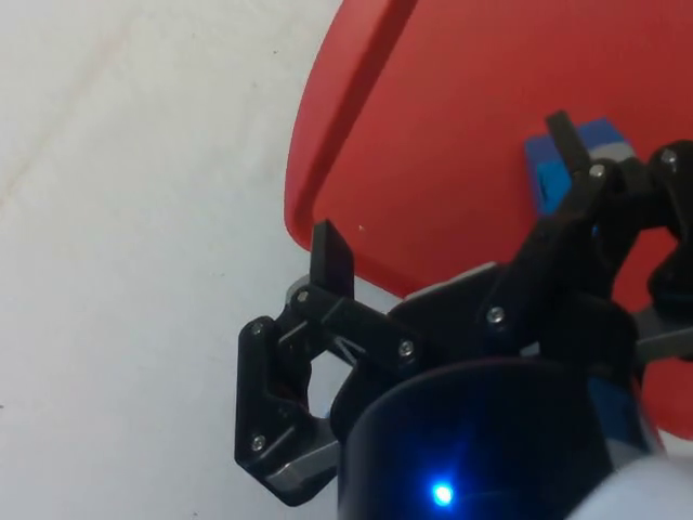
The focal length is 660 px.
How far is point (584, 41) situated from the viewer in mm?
358

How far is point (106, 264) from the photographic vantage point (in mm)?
476

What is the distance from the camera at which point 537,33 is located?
1.179ft

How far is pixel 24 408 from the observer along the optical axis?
0.546 m

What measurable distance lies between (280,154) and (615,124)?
200 millimetres

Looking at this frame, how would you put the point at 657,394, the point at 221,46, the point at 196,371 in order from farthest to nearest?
the point at 196,371, the point at 657,394, the point at 221,46

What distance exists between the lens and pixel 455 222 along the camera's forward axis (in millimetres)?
419

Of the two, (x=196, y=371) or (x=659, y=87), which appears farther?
(x=196, y=371)

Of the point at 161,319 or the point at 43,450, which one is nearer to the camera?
the point at 161,319

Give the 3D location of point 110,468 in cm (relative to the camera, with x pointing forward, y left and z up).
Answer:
(56.5, 20.2, -16.7)

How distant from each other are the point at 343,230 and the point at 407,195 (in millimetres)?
48

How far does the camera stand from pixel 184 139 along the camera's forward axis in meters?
0.425

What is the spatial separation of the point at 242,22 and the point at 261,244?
0.469 ft

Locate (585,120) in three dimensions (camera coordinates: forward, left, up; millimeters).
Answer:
(376, -134, 86)

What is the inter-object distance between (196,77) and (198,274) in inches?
5.43

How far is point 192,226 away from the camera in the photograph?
0.454 metres

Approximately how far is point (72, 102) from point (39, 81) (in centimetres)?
2.3

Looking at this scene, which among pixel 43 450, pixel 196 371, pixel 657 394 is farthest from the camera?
pixel 43 450

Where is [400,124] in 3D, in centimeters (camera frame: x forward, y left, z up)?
(39.2, -3.1, 8.8)

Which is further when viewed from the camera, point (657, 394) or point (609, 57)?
point (657, 394)

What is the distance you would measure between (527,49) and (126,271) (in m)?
0.307

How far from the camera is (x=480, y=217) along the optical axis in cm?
41.5

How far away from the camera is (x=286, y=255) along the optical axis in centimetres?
45.5
